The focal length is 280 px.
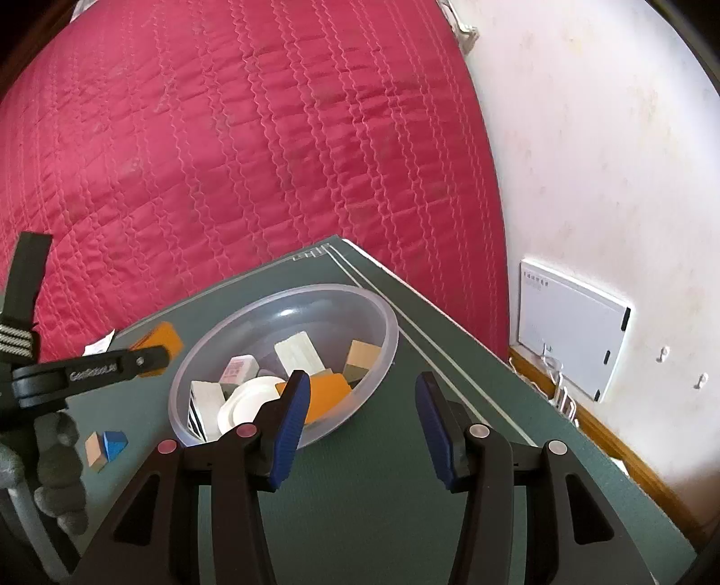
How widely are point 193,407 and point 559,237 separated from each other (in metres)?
0.830

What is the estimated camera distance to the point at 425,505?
123mm

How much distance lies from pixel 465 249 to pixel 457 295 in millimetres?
139

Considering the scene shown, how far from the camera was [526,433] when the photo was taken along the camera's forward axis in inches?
5.55

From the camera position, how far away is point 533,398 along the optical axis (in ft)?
0.527

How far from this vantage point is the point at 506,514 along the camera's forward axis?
0.041m

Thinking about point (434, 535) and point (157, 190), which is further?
point (157, 190)

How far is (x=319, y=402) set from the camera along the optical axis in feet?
0.582

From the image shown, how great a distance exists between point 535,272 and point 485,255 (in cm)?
16.6

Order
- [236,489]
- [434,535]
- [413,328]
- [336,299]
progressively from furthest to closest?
[336,299], [413,328], [434,535], [236,489]

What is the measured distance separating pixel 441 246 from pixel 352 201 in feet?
0.872

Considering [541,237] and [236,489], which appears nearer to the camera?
[236,489]

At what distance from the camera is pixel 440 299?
2.515 feet

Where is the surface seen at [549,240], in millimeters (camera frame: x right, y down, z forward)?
(529, -179, 632)

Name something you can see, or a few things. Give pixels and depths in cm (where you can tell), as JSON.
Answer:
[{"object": "white flat box", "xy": [572, 329], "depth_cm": 62.5}, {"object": "small wooden block", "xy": [92, 450]}, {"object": "held orange block", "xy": [162, 338], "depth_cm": 18.5}, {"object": "green mat", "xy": [383, 495], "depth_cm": 13.5}, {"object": "bowl", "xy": [315, 288], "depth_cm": 32.4}, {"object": "red quilt", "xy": [225, 158], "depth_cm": 48.8}]

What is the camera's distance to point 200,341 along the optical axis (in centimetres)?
27.8

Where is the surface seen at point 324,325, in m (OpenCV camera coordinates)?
(-0.040, 0.023, 0.308)

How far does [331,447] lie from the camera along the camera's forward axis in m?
0.175
